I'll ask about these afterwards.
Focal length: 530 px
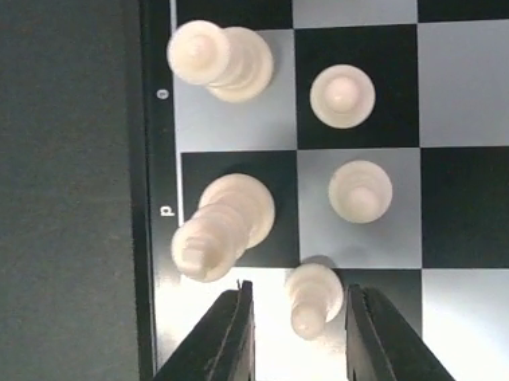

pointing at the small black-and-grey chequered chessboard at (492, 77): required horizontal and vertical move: Move 1.9 inches to the right and 1.1 inches up.
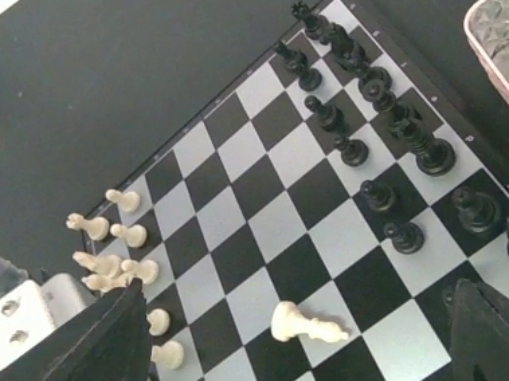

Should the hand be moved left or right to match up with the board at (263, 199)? left
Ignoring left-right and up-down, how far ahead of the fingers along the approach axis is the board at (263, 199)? Looks like 7.8 inches.
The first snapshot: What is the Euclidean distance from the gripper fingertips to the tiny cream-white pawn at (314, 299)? About 1.2 inches straight-line.
